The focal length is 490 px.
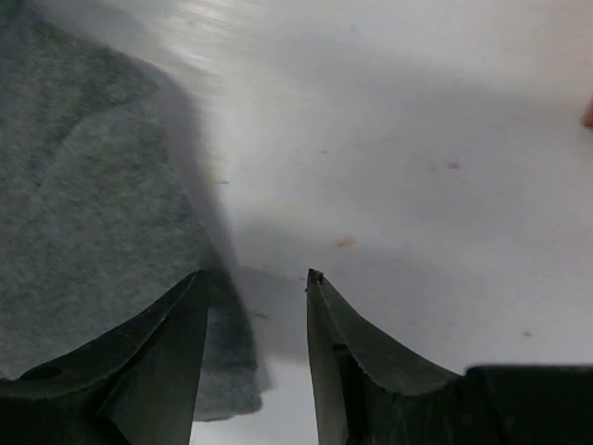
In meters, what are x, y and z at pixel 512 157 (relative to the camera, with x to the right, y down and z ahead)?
(0.066, -0.020, 0.152)

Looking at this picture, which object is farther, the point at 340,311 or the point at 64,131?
the point at 64,131

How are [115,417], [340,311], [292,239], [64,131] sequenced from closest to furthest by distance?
[115,417]
[340,311]
[64,131]
[292,239]

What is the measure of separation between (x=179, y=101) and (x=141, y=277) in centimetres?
5.7

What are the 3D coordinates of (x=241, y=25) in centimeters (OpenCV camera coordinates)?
(-1.6, -5.6, 13.7)

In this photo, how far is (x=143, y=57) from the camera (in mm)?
139

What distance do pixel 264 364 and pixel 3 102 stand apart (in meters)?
0.12

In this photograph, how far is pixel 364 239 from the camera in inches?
6.24

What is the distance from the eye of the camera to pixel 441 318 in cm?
16.8

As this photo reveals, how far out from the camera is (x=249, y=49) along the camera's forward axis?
139 mm

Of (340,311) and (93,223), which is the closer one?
(340,311)

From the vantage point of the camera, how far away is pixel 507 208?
0.16 m

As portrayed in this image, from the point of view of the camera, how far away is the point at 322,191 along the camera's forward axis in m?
0.15

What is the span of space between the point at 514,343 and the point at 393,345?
10.3cm

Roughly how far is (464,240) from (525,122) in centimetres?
4.1

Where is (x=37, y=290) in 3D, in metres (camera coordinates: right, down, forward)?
(-0.084, 0.022, 0.153)

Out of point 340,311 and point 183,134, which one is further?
point 183,134

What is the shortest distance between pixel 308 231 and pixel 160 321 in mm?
67

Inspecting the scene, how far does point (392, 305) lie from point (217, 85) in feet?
0.30

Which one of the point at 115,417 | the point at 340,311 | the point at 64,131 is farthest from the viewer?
the point at 64,131

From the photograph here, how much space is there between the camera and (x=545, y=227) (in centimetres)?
16.0

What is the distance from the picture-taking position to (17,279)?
151mm

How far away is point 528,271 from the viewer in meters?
0.16
